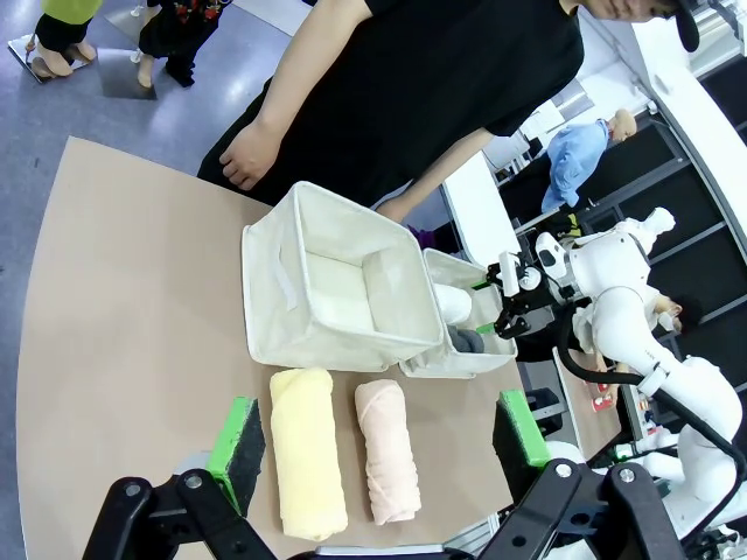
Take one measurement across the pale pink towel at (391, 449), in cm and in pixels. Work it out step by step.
Real size ≈ 6.5 cm
Edge pixels: (366, 454), (410, 447)
Size in the image = sqrt((410 - 366)^2 + (454 - 447)^2) = 45 px
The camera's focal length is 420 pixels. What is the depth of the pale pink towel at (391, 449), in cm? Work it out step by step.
Depth = focal length * real size / size in the image = 420 * 6.5 / 45 = 60.7 cm
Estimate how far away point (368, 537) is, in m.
0.542
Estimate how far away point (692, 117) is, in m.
3.474
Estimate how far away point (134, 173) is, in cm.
50.9
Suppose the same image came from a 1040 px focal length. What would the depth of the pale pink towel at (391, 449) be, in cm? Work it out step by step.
Depth = focal length * real size / size in the image = 1040 * 6.5 / 45 = 150.2 cm
